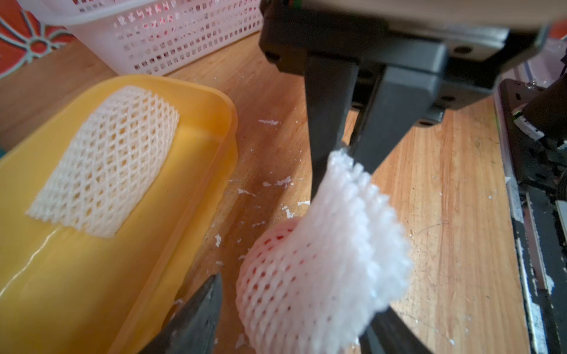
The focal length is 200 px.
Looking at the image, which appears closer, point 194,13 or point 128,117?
point 128,117

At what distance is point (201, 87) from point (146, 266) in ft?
0.552

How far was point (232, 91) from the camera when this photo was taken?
11.91 inches

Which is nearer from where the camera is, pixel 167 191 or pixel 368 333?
pixel 368 333

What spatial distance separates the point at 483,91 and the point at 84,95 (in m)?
0.299

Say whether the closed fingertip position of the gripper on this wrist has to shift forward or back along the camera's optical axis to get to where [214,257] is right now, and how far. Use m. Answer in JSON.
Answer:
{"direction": "forward", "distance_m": 0.088}

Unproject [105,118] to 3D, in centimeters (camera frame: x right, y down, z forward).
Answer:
(-16.6, -4.5, 18.1)

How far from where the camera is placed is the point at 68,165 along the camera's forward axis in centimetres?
17.0

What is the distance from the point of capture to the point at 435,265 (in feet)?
0.609

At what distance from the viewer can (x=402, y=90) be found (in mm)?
82

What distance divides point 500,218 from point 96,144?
15.82 inches

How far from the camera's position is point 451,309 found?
168 mm

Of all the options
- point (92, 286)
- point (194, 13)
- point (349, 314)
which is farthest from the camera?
point (194, 13)

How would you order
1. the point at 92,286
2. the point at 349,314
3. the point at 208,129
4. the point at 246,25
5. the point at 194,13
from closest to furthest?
the point at 349,314 < the point at 92,286 < the point at 208,129 < the point at 194,13 < the point at 246,25

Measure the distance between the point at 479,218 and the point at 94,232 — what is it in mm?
373

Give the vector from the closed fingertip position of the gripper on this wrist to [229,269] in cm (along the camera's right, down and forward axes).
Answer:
(-5.2, 3.2, 8.3)

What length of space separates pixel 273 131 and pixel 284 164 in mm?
51

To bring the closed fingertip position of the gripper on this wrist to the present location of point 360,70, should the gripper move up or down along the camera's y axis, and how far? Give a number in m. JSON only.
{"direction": "up", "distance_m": 0.093}

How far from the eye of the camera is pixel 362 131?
92 mm

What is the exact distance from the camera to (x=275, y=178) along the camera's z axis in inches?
8.98

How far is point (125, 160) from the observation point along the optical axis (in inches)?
7.14

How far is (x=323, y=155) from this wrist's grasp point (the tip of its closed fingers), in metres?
0.060

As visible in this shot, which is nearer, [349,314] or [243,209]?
[349,314]

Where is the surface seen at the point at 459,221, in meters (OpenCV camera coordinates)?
(0.180, 0.050, 0.207)

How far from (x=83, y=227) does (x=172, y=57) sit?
23.7cm

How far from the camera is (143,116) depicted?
192mm

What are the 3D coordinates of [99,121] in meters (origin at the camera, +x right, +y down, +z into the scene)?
(-0.170, -0.042, 0.180)
